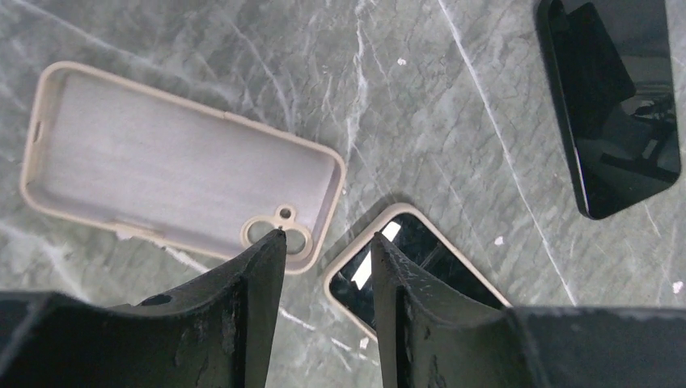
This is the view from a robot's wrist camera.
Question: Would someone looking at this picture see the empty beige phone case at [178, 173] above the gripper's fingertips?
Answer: yes

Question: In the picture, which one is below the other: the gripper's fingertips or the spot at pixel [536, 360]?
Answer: the spot at pixel [536, 360]

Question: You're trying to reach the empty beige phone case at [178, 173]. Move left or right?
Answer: left

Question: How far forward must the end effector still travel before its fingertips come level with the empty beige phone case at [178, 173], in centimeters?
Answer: 4.7 cm

